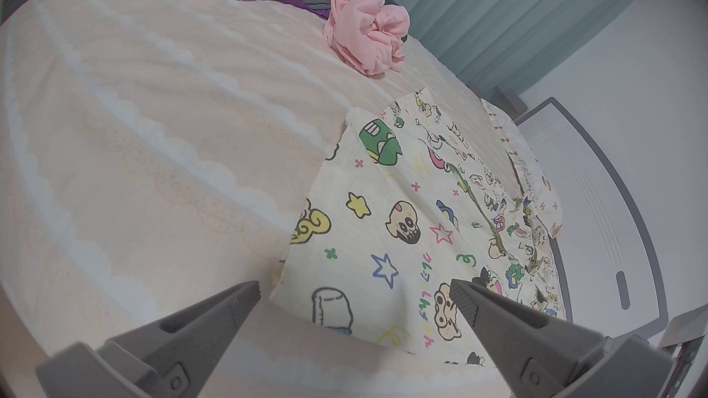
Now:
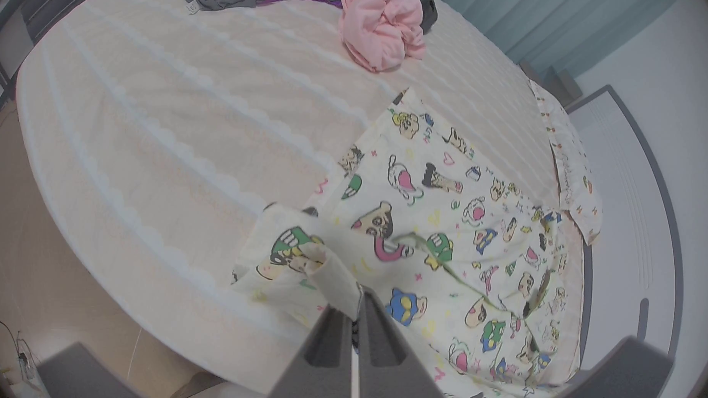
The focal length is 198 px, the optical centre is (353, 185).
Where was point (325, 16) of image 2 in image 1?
[309, 21]
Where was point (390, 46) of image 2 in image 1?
[382, 52]
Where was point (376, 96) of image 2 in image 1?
[372, 98]
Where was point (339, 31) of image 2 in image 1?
[325, 35]
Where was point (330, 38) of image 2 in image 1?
[317, 40]
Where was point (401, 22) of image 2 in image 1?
[389, 32]
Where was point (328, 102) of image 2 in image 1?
[329, 95]
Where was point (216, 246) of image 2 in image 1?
[202, 273]
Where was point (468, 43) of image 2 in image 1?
[429, 64]
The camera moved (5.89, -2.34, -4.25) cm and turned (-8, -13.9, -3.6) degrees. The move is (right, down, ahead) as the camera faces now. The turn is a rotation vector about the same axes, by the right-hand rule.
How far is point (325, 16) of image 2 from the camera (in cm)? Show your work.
Same point in image 1: (309, 21)
Lens distortion: too large to triangulate
Depth by eye ≈ 29.9 cm
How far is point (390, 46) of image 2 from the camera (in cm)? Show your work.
Same point in image 1: (382, 52)
Lens distortion: too large to triangulate
Depth by eye ≈ 25.4 cm
